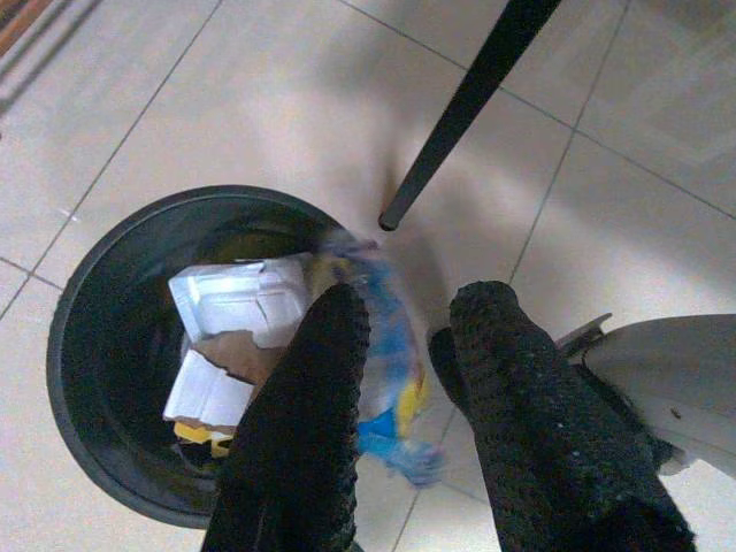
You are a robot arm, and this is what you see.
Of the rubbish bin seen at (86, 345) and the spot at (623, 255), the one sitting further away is the spot at (623, 255).
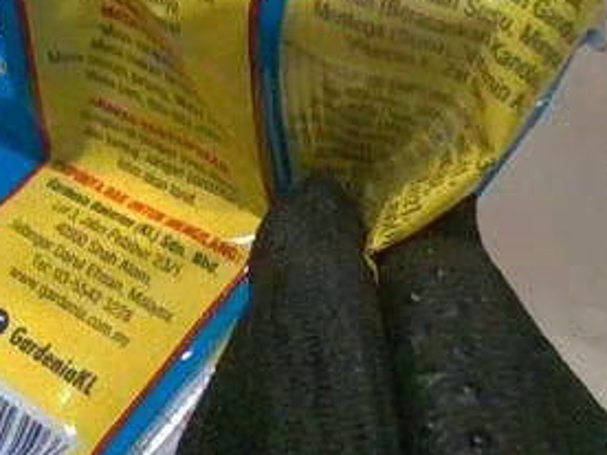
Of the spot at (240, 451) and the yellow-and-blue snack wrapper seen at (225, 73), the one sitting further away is the yellow-and-blue snack wrapper seen at (225, 73).
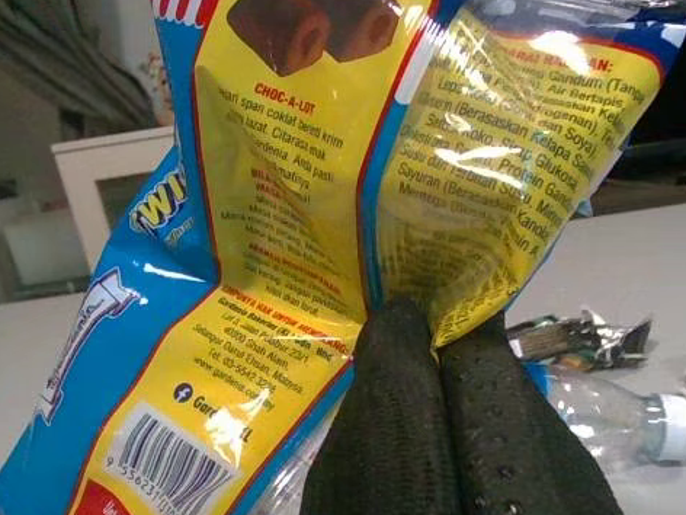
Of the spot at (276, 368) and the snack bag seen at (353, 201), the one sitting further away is the spot at (276, 368).
